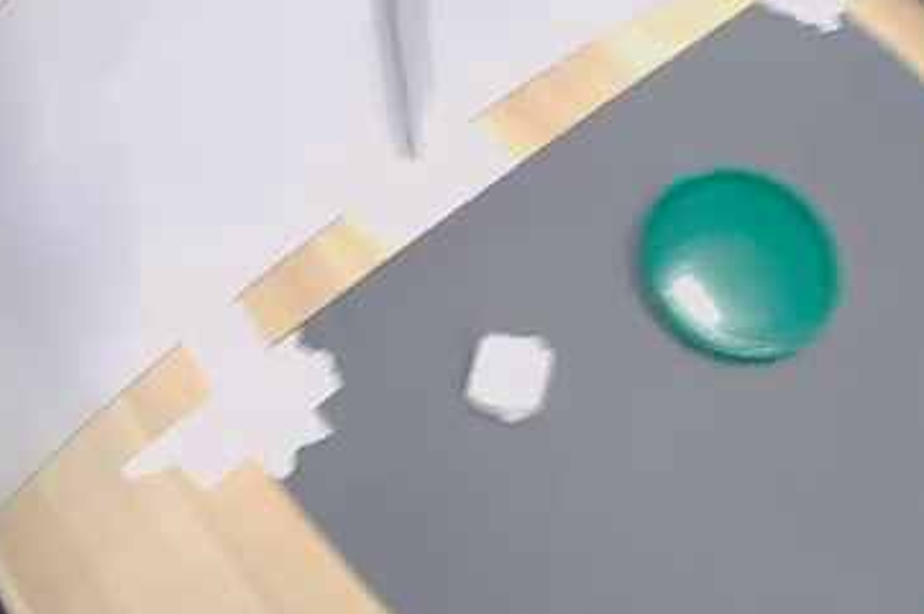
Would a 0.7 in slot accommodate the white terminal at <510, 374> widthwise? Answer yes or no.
no
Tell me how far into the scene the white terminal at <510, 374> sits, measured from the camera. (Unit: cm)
25.1 cm
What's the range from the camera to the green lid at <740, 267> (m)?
0.281 m
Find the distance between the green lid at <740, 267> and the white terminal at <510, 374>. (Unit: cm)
10.3 cm
